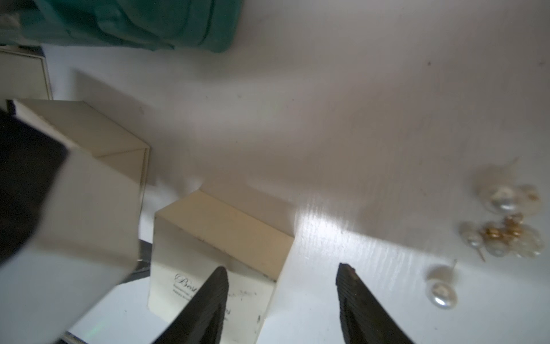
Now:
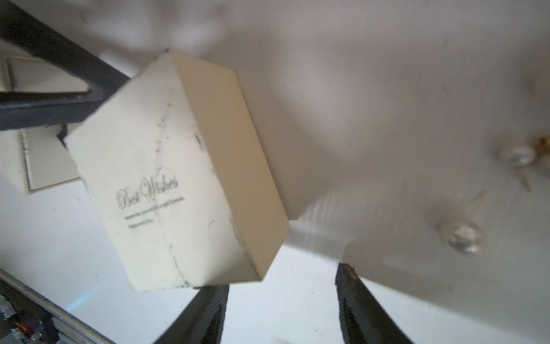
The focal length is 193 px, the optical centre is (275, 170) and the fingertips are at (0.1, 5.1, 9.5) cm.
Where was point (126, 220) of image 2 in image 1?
[174, 286]
